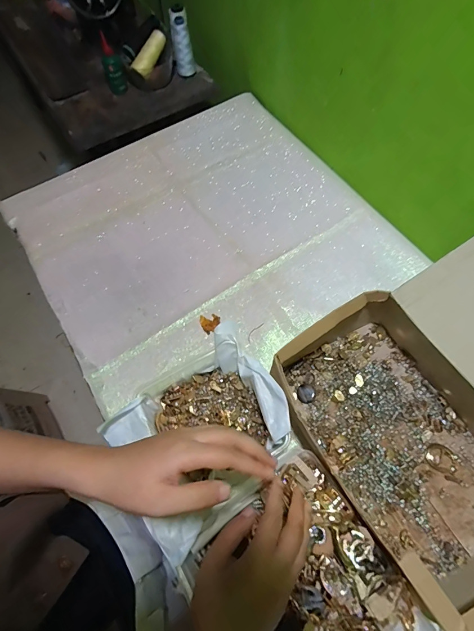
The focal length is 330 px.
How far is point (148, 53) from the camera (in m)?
0.78
